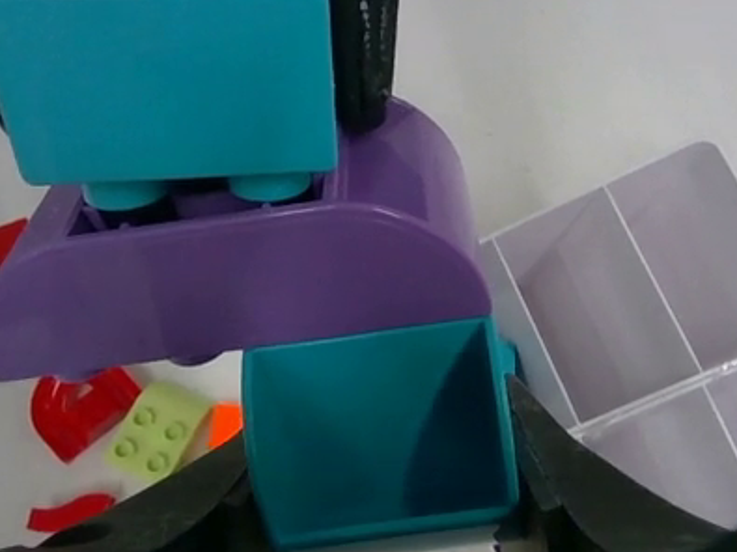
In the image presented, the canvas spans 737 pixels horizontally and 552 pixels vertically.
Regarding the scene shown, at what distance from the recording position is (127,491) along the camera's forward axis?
14.16 inches

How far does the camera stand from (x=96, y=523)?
8.3 cm

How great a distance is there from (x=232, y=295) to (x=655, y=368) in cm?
27.6

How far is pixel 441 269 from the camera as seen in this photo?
0.285 feet

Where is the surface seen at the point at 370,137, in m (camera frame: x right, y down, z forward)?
(0.000, -0.017, 0.094)

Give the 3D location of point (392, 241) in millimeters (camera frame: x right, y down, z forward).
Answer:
(3, -4, 85)

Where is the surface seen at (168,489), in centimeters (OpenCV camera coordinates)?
(-2.4, 2.6, 9.3)

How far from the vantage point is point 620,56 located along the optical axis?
19.85 inches

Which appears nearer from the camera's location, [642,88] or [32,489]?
[32,489]

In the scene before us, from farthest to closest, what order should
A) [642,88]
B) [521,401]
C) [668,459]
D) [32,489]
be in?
1. [642,88]
2. [32,489]
3. [668,459]
4. [521,401]

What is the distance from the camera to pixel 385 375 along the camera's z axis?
0.093 m

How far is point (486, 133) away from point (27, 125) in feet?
1.350

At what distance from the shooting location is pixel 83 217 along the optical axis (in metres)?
0.086

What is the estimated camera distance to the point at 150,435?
35.5 centimetres

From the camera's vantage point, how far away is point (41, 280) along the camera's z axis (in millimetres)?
85

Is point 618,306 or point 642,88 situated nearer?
point 618,306

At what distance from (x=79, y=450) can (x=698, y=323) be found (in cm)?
30.7

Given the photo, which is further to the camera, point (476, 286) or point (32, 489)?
point (32, 489)

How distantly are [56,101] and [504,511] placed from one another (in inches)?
2.69

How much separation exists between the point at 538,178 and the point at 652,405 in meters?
0.201

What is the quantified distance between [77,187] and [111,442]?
307 millimetres

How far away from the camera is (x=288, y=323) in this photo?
0.296 ft

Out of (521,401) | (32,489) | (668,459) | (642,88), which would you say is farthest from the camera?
(642,88)
